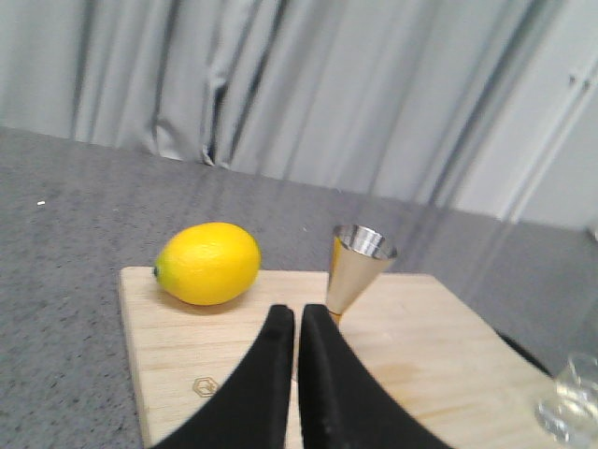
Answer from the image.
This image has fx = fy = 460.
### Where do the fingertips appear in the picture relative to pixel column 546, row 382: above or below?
above

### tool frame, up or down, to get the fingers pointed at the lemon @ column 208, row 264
down

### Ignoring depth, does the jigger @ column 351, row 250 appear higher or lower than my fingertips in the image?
higher

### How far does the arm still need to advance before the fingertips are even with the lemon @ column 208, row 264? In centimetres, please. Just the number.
21.4

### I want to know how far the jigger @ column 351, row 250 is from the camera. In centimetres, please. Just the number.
29.6

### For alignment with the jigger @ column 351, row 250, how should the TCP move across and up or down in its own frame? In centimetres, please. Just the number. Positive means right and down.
(3.6, 5.9)

